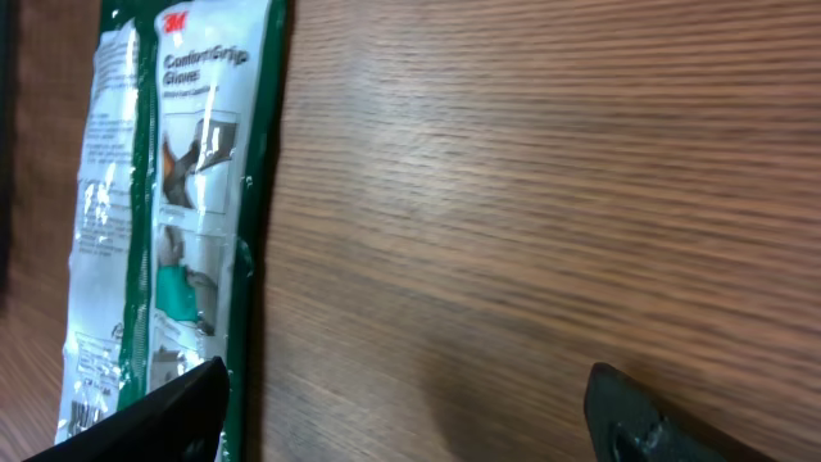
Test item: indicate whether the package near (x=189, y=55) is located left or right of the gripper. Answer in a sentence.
With respect to the fingers, the package near (x=189, y=55) is located on the left.
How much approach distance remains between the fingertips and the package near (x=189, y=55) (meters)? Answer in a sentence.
Looking down the gripper's axis, the fingertips are behind the package near (x=189, y=55) by 0.109 meters.
